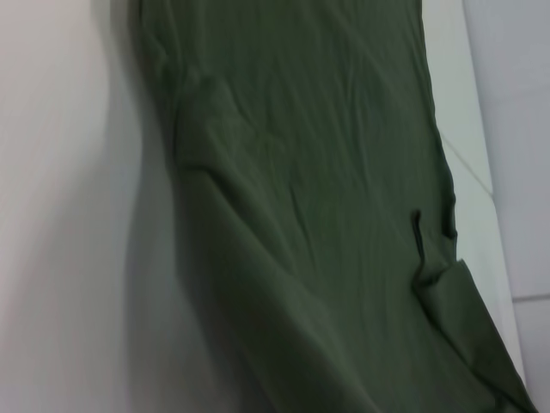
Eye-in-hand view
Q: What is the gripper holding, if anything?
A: Nothing visible; no gripper in view
Q: Which sits further from the lens, the spot at [181, 273] or the shirt at [309, 171]? Return JSON.
A: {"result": "shirt at [309, 171]"}
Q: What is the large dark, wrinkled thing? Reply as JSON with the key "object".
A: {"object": "green cloth garment"}
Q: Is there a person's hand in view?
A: No, no hand can be seen.
